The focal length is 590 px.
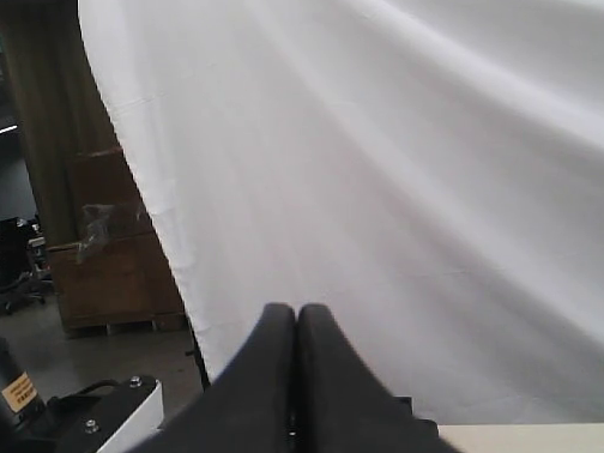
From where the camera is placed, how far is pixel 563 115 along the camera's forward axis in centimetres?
65.1

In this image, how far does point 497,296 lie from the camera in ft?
2.431

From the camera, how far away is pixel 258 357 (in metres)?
0.092

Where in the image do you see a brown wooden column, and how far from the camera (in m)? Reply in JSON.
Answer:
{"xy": [44, 151], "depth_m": 3.679}

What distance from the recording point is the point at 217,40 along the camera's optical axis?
2.639ft

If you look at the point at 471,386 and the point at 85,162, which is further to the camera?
the point at 85,162

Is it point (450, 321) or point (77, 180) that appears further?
point (77, 180)

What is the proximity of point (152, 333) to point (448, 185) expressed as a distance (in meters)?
2.643

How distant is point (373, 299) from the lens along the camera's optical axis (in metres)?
0.823

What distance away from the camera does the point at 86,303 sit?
3.290 metres

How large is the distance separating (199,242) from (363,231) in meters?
0.241

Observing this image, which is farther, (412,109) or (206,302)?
(206,302)

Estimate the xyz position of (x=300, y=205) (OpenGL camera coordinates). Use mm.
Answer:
(-3, 29, -826)

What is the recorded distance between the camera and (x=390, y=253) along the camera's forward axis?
2.609 ft

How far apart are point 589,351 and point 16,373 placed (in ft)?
2.024

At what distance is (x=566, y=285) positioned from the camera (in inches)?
27.66

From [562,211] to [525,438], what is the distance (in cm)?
26.0

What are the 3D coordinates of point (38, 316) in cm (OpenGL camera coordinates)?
(-176.5, -60.6, -396.3)
